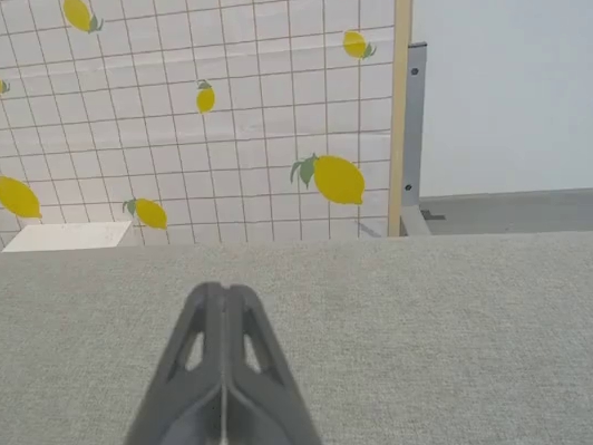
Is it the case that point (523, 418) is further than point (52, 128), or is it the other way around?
point (52, 128)

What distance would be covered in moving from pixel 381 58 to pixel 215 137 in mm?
280

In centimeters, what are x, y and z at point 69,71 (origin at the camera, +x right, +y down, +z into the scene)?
(-36.9, -24.8, 86.3)

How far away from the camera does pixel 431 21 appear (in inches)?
39.02

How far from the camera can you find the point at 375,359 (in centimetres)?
29.9

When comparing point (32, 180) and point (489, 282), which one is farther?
point (32, 180)

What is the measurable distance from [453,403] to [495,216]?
94.4cm

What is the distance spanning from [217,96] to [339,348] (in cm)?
64.6

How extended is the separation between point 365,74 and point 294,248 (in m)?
0.498

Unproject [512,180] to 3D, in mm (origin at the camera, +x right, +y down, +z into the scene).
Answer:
(399, -77, 1118)

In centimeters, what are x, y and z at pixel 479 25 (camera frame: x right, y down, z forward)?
(30.0, -32.8, 99.2)

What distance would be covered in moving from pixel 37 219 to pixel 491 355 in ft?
3.009

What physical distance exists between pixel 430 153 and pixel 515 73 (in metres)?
0.190

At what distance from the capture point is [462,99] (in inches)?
41.40

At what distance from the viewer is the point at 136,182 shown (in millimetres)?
949

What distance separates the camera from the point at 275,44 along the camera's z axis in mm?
839

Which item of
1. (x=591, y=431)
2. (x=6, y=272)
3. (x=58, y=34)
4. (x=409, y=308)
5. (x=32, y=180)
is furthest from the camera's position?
(x=32, y=180)

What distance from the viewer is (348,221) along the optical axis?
0.965 m

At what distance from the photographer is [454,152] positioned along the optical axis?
3.593 feet

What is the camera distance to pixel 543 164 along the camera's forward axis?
1101 millimetres

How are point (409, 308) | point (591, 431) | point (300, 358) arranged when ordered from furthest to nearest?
point (409, 308)
point (300, 358)
point (591, 431)

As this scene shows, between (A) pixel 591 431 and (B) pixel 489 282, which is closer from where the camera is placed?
(A) pixel 591 431

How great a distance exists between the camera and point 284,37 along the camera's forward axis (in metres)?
0.834
